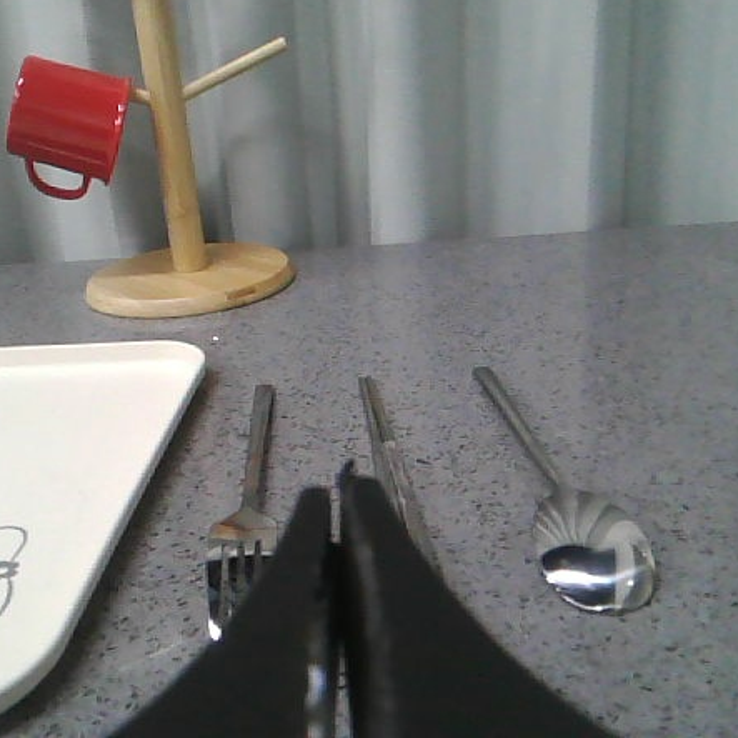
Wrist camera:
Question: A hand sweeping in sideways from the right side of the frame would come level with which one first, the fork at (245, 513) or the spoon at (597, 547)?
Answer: the spoon

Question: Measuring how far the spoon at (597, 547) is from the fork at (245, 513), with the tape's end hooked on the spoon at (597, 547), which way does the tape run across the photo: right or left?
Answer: left

